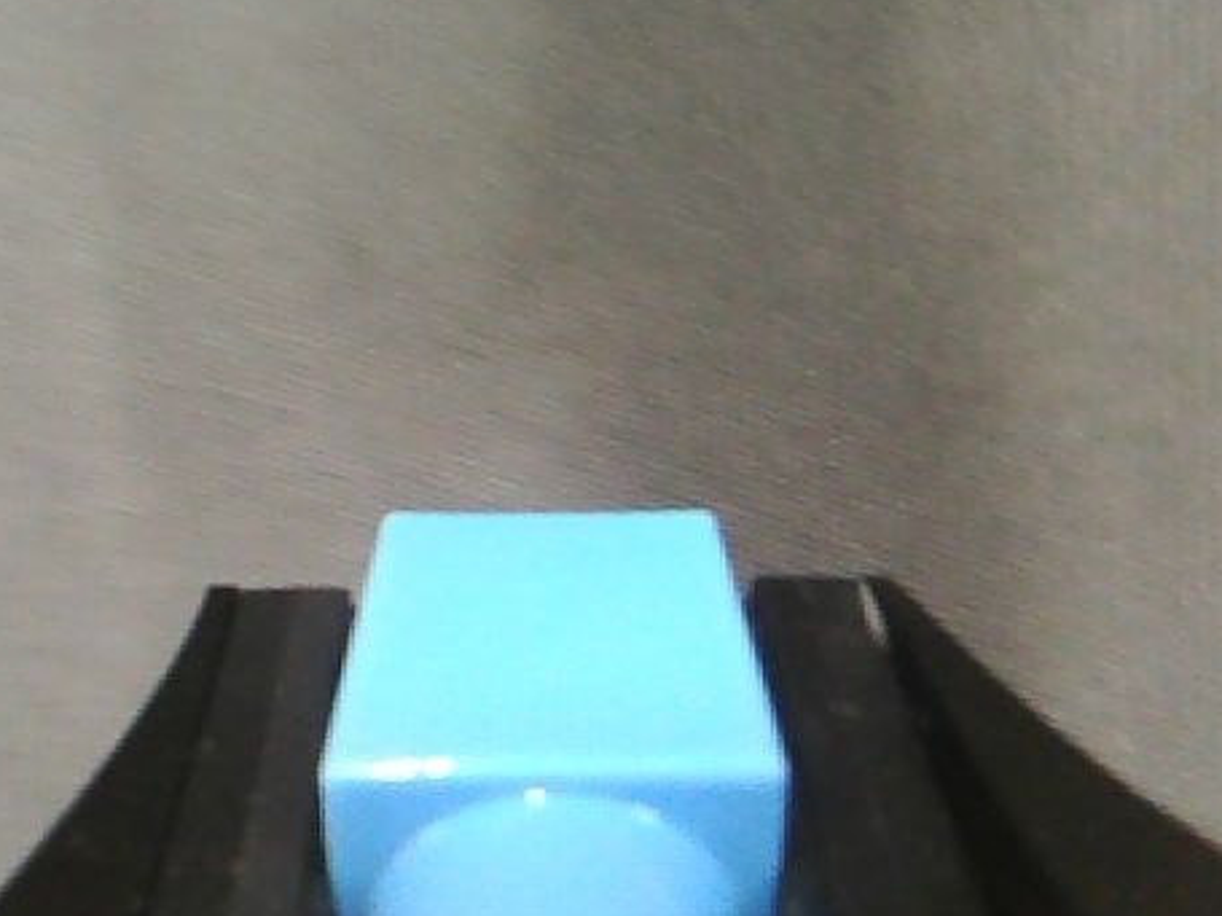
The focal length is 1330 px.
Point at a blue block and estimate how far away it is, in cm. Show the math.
Position in the image: (554, 777)
Edges: (323, 761), (785, 761)
Apparent size = 785 - 323 = 462 px
Actual size ≈ 2.8 cm
Depth = focal length × actual size / apparent size = 1330 × 2.8 / 462 = 8.1 cm
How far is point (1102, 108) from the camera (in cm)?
18.4
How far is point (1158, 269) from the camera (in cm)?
18.6
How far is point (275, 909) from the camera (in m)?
0.076
